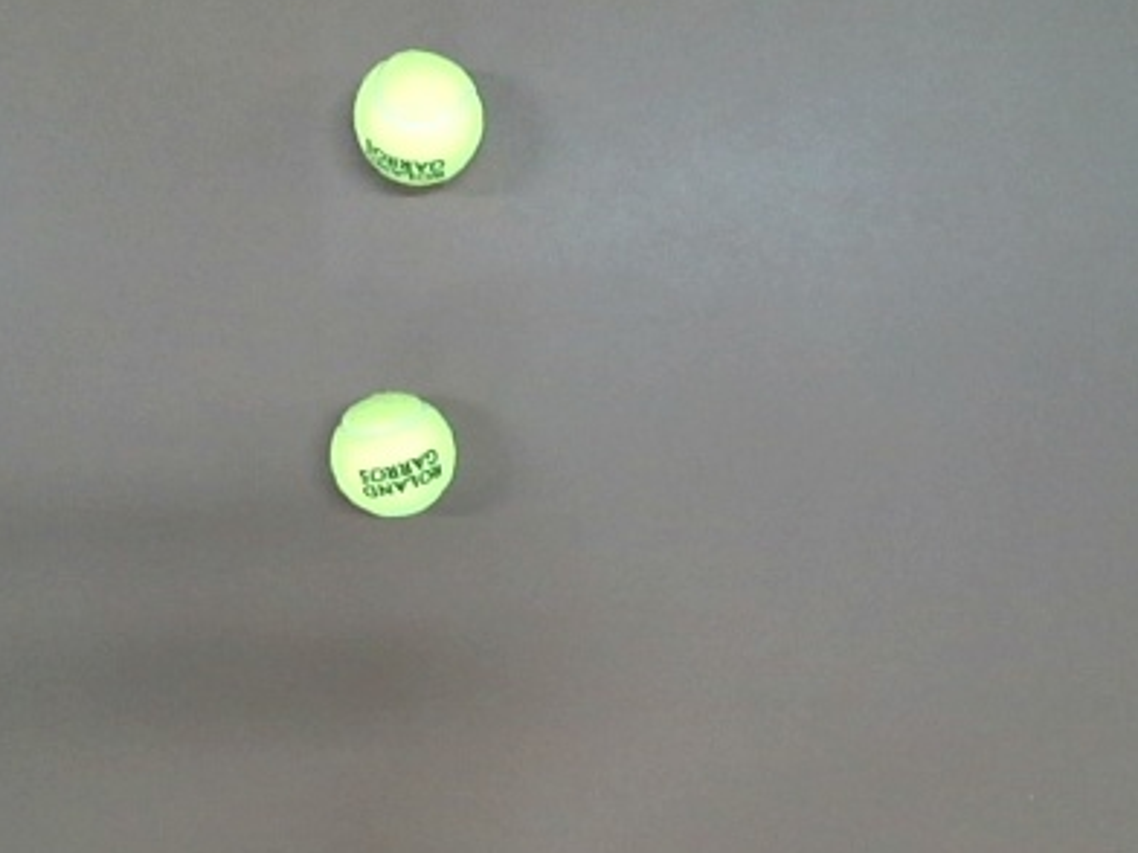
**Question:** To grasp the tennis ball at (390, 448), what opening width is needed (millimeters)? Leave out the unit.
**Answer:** 64

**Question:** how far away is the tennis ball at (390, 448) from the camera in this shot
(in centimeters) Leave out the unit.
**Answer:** 58.7

